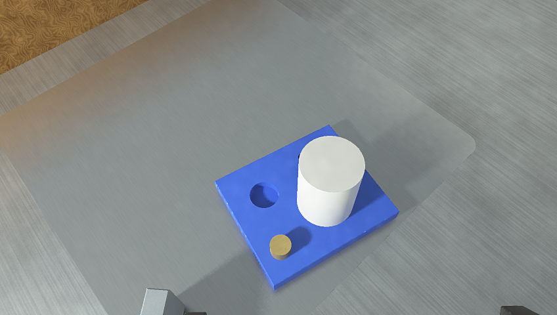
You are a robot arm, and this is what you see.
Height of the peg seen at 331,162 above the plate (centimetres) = 5.8
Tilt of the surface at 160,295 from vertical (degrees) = 90
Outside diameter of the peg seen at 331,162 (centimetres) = 4.5
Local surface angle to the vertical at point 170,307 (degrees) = 0
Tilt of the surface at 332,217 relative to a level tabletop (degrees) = 90
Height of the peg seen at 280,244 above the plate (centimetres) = 1.1
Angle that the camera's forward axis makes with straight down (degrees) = 32
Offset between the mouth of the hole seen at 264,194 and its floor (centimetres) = 0.8
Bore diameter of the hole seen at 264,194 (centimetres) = 2.4
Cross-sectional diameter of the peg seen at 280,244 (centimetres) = 1.6
